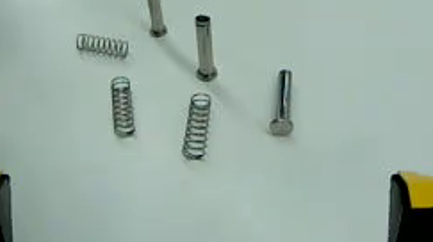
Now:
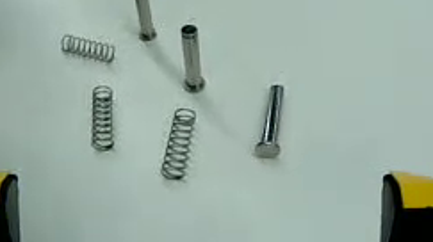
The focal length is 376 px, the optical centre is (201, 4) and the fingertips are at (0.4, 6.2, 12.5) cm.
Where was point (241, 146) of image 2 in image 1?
[256, 126]
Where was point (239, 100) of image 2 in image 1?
[250, 85]
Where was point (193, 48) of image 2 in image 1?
[206, 37]
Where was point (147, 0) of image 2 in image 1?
out of view
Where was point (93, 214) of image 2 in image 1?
[117, 197]
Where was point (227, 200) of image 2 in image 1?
[241, 182]
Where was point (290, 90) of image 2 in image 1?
[297, 75]
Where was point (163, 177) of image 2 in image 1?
[183, 157]
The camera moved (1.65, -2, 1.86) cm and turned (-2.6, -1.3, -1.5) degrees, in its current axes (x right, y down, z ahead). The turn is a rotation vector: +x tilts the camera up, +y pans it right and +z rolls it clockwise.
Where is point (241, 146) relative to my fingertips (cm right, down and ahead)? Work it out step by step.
In image 1: (256, 126)
Lens distortion: small
With the camera's turn undone = (256, 126) rotated by (2.6, 1.3, 1.5) degrees = (261, 109)
Disparity in y = 109 − 146 = -37 px
Pixels from centre = 109 − 4 = 105 px
Depth = (focal length × move down − pixels from centre × move ahead) ÷ disparity = (376 × (-2) − 105 × 1.86) ÷ (-37) = (-752 − 195.3) ÷ (-37) = -947.3 ÷ (-37) = 25.6 cm
Right of the camera ≈ 2.9 cm
Down from the camera ≈ 10.2 cm
From the fingertips = (right, down, depth) − fingertips = (2.9, 10.2, 25.6) − (0.4, 6.2, 12.5) = (2.5, 4.0, 13.1) cm
Would closing now pinch that exact spot? no
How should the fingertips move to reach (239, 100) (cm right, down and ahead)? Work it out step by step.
In image 1: (250, 85)
Lens distortion: small
With the camera's turn undone = (250, 85) rotated by (2.6, 1.3, 1.5) degrees = (256, 69)
Disparity in y = 69 − 100 = -31 px
Pixels from centre = 69 − 4 = 65 px
Depth = (focal length × move down − pixels from centre × move ahead) ÷ disparity = (376 × (-2) − 65 × 1.86) ÷ (-31) = (-752 − 120.9) ÷ (-31) = -872.9 ÷ (-31) = 28.2 cm
Right of the camera ≈ 2.9 cm
Down from the camera ≈ 7.4 cm
From the fingertips = (right, down, depth) − fingertips = (2.9, 7.4, 28.2) − (0.4, 6.2, 12.5) = (2.5, 1.2, 15.7) cm
Would closing now pinch that exact spot? no
